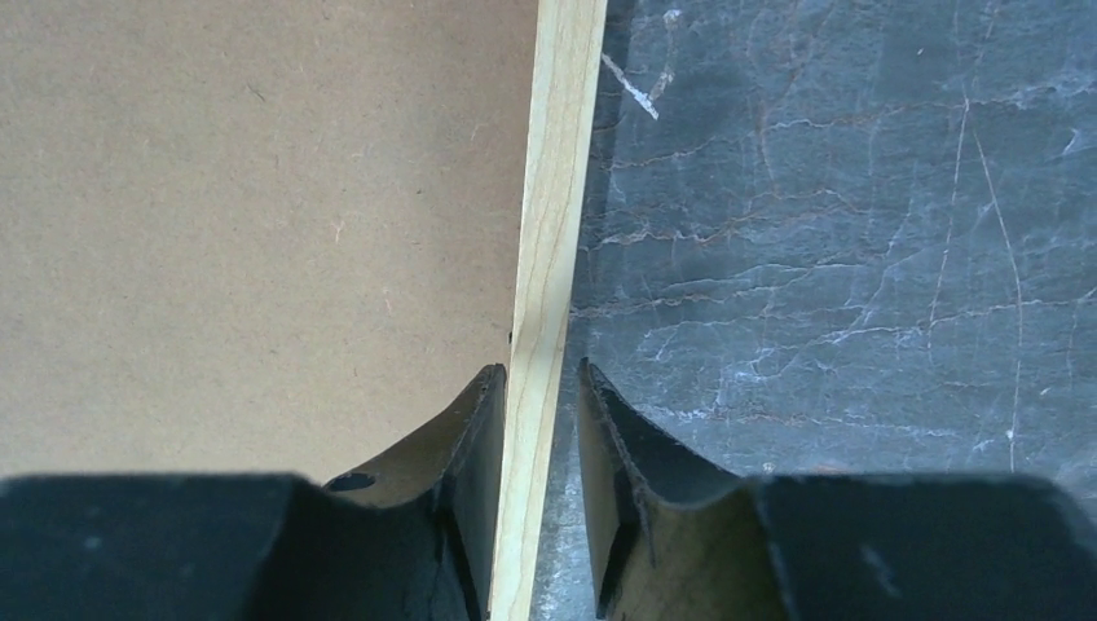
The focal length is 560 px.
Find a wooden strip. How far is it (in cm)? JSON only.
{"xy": [569, 70], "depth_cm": 12.8}
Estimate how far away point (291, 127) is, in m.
0.15
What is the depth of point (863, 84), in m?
0.14
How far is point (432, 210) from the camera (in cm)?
15.5
